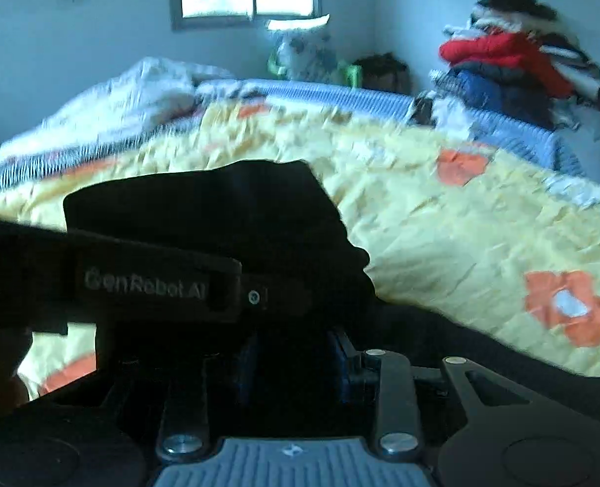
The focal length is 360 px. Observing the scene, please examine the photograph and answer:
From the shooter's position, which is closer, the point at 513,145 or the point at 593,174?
the point at 513,145

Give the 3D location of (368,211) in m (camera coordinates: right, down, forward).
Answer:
(0.071, -0.033, 0.378)

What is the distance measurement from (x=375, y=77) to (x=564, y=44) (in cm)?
138.9

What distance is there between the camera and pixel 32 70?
1.474 m

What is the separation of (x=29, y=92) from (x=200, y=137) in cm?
168.1

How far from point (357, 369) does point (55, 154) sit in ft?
3.033

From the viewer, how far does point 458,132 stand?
2.546 ft

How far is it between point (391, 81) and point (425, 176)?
7.687ft

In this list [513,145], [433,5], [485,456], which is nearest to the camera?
[485,456]

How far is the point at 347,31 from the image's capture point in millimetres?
2506

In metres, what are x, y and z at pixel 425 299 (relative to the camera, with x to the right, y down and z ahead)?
(0.091, 0.040, 0.257)

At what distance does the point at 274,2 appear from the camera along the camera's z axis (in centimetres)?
214.8

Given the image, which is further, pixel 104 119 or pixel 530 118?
pixel 530 118

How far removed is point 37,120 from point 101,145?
4.509ft

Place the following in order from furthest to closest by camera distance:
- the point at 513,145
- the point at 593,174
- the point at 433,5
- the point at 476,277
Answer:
the point at 433,5 > the point at 593,174 > the point at 513,145 > the point at 476,277

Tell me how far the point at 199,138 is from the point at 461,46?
1.608m

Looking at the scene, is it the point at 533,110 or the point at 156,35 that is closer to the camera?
the point at 533,110

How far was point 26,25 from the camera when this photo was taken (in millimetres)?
1333

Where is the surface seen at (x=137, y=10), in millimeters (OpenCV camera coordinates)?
(-931, -1355, 1672)

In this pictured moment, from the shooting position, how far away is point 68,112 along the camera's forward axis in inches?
40.23

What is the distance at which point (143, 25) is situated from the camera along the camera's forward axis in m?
1.735

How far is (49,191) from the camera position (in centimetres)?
46.4

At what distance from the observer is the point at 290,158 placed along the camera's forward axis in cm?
53.2
